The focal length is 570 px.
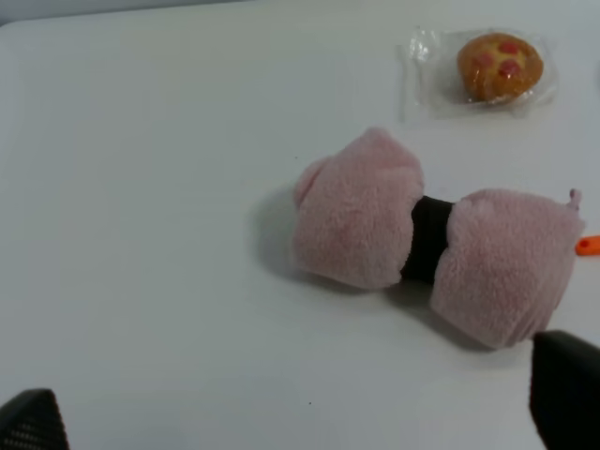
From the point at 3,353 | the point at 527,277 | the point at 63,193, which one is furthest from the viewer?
the point at 63,193

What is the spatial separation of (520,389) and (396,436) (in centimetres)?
8.4

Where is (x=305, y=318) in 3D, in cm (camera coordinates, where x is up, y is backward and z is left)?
(-6.3, -40.0, 0.0)

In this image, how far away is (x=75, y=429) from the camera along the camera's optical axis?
359mm

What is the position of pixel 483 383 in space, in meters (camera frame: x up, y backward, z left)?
(-0.098, -0.362, -0.113)

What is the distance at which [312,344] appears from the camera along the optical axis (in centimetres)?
38.7

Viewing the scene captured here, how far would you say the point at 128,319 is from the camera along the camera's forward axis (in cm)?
40.8

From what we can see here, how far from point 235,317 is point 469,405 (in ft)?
0.542

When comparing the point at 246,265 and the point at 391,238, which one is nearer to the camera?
the point at 391,238

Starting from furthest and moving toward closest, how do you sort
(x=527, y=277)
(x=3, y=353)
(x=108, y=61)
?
(x=108, y=61) > (x=3, y=353) > (x=527, y=277)

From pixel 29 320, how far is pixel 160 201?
0.442 feet

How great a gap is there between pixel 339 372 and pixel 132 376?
0.451 ft

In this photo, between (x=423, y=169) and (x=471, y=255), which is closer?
(x=471, y=255)

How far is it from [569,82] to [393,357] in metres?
0.325

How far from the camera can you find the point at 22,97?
1.888 feet

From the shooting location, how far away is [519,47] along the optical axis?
49.3cm

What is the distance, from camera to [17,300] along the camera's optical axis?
42.3 cm

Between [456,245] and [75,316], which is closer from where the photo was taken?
[456,245]

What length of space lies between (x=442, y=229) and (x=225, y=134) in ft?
0.831

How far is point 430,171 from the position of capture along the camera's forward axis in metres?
0.476

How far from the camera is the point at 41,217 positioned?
18.62 inches

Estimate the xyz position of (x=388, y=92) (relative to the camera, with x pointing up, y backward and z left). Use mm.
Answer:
(130, -545, -80)

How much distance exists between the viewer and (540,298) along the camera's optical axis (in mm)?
309
